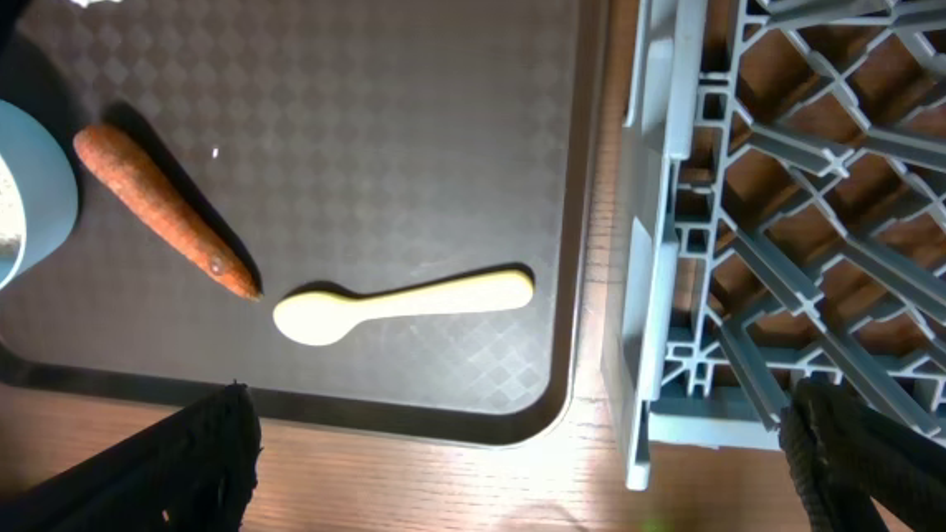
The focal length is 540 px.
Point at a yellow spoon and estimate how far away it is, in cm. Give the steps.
Position in the image: (315, 316)
Edges: (275, 322), (532, 294)
Span in the image = sqrt((532 - 275)^2 + (322 - 294)^2) = 259 px
Physical span ≈ 15.8 cm
Distance = focal length * physical span / span in the image = 540 * 15.8 / 259 = 32.9 cm
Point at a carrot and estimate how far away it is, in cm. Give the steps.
Position in the image: (113, 157)
Edges: (85, 130), (256, 300)
Span in the image = sqrt((256 - 85)^2 + (300 - 130)^2) = 241 px
Physical span ≈ 12.7 cm
Distance = focal length * physical span / span in the image = 540 * 12.7 / 241 = 28.5 cm
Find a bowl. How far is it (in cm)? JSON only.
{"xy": [25, 144], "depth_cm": 28.7}
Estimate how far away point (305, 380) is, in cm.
34.3
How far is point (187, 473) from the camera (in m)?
0.079
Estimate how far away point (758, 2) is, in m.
0.238
